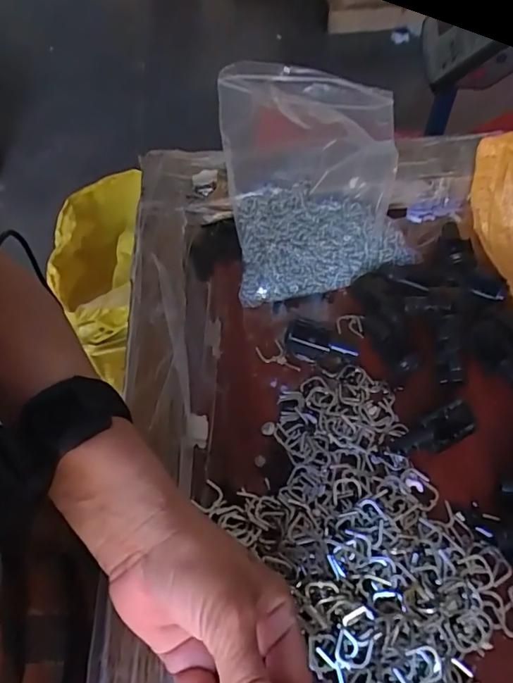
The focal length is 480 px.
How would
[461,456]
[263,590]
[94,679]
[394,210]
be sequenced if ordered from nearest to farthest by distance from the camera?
1. [263,590]
2. [94,679]
3. [461,456]
4. [394,210]

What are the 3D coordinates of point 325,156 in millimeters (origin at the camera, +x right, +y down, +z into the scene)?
(63, -171, 447)

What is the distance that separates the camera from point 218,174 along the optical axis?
0.465 m

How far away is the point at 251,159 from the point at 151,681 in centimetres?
41.9

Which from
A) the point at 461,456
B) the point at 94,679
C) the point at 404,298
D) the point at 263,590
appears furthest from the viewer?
the point at 404,298

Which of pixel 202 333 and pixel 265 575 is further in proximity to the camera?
pixel 202 333

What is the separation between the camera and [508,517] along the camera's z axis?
284mm

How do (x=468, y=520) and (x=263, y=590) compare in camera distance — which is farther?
(x=468, y=520)

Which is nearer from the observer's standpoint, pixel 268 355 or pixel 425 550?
pixel 425 550

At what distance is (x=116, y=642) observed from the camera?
25.0 cm

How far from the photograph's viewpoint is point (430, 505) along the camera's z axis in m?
0.297

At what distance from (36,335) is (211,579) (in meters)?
0.155

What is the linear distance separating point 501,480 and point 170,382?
0.726ft

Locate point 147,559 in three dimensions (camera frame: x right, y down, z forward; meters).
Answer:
(-0.049, 0.097, 0.215)

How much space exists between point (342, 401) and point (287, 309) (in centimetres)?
9.4

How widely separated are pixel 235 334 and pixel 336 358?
8.1 centimetres

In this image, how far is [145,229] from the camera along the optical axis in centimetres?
43.2

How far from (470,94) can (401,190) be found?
1.909 ft

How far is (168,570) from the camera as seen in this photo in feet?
0.682

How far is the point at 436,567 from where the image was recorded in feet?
0.892

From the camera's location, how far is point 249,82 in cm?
48.5

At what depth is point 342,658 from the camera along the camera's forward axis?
250 mm

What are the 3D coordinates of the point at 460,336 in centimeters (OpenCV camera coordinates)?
(14.7, -0.3, 34.9)
